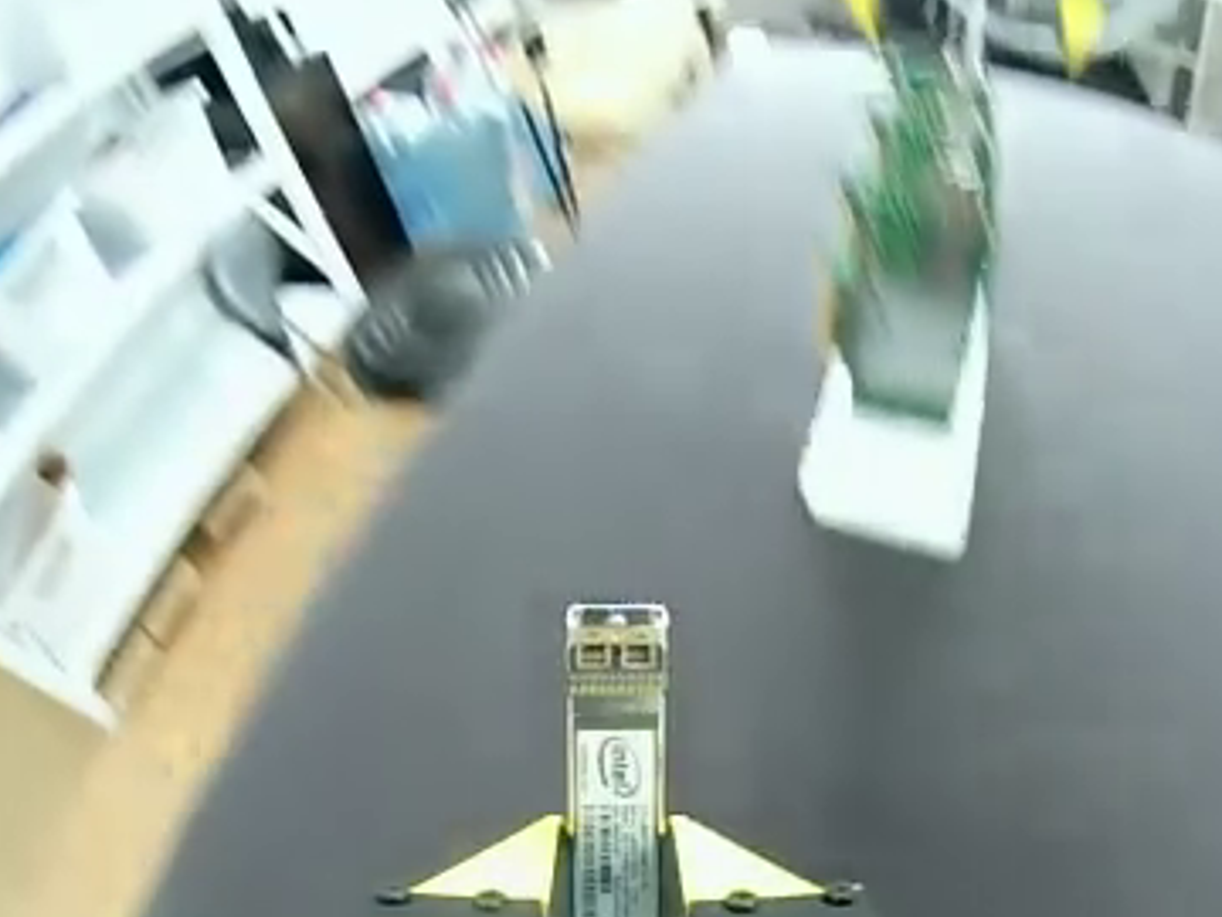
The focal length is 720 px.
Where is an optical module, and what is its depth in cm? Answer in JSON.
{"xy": [616, 711], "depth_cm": 11.3}
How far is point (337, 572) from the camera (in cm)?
36.9
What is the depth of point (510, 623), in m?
0.333
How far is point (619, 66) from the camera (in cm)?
128.4
